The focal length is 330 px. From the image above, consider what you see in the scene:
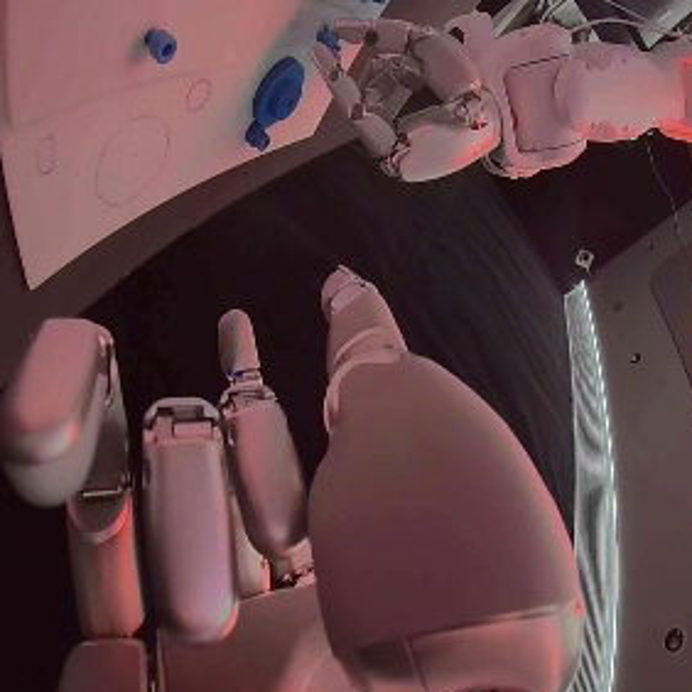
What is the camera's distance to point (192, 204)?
31.4 centimetres

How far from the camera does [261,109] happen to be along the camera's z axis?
0.273 meters

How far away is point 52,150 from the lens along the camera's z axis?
0.127 metres

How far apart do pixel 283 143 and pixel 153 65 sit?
0.820 feet

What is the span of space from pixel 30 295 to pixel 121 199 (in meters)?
0.090

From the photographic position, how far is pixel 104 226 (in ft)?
0.686

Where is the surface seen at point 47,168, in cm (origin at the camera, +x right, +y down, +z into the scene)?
(-16.4, -8.7, 13.1)

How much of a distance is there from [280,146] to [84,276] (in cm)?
26.6

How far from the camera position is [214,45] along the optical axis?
0.606ft

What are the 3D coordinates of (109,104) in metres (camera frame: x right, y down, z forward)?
(-0.134, -0.117, 0.144)

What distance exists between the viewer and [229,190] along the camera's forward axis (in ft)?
1.199

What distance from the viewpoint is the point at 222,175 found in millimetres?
325

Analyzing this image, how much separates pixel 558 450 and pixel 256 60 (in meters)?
2.133

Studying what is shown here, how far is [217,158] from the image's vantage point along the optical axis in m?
0.291

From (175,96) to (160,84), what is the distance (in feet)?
0.064

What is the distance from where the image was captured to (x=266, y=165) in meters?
0.404

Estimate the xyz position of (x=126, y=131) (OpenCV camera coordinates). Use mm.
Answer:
(-139, -116, 171)
